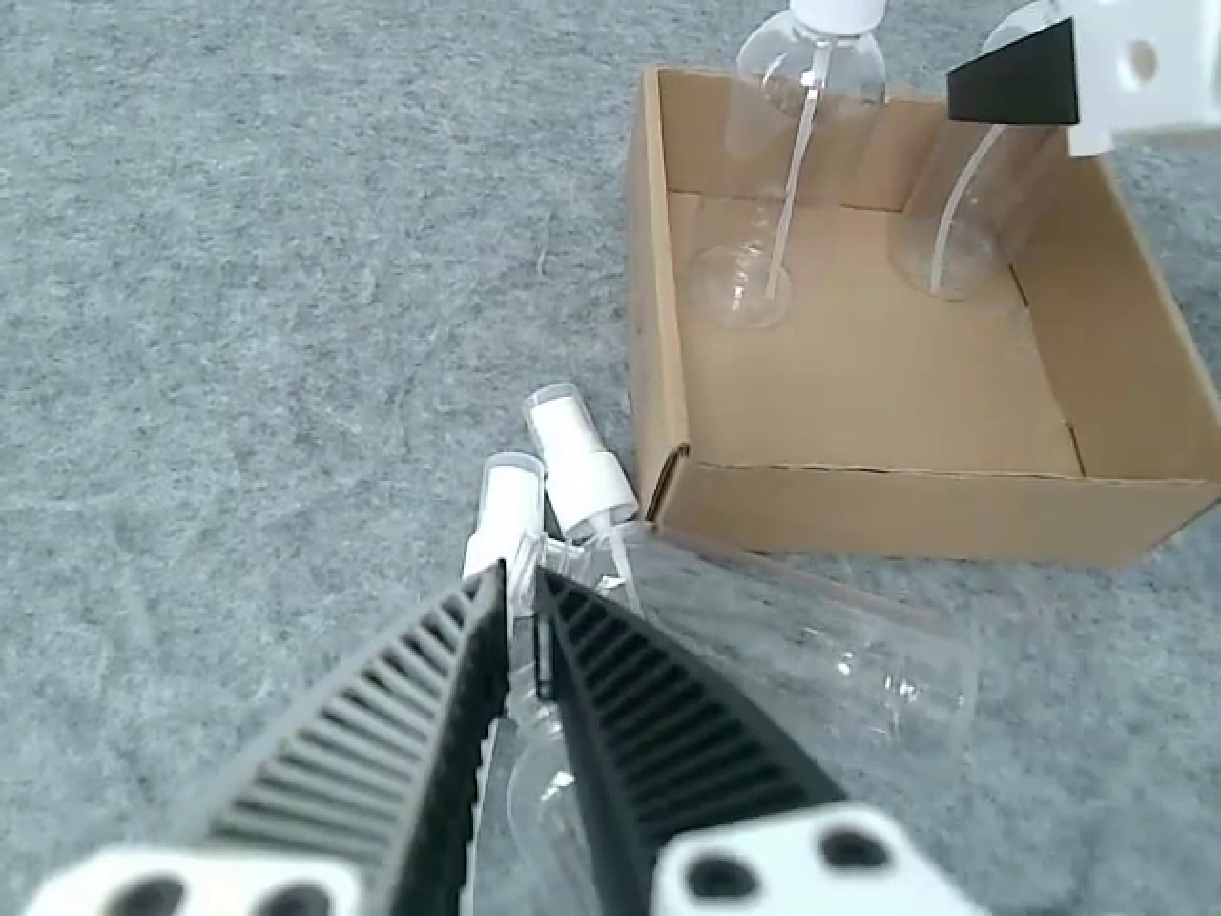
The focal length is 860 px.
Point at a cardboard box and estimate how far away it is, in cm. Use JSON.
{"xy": [1027, 420], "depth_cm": 33.7}
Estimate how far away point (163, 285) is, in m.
0.329
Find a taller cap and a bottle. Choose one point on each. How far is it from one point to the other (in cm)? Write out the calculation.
Taller cap: pixel (592, 495), depth ≈ 28.2 cm
Bottle: pixel (985, 186), depth ≈ 33.6 cm
Gap in the image plane ≈ 19.3 cm
Depth gap = 33.6 - 28.2 = 5.4 cm
Distance = sqrt(gap in the image plane^2 + depth gap^2) = sqrt(19.3^2 + 5.4^2) = 20.0 cm
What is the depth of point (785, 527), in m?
0.277
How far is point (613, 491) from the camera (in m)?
0.284
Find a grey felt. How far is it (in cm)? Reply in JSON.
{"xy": [311, 229], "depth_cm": 35.2}
